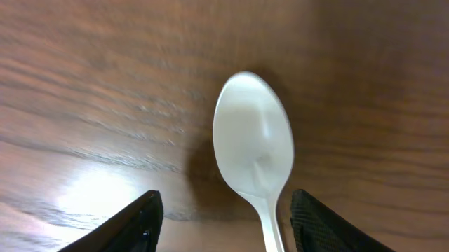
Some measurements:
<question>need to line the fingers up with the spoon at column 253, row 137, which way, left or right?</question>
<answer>It's right for the spoon at column 253, row 137.</answer>
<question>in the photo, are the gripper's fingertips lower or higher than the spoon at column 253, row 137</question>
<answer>The gripper's fingertips are lower in the photo.</answer>
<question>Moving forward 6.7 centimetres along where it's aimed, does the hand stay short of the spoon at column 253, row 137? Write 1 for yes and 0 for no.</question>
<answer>0</answer>
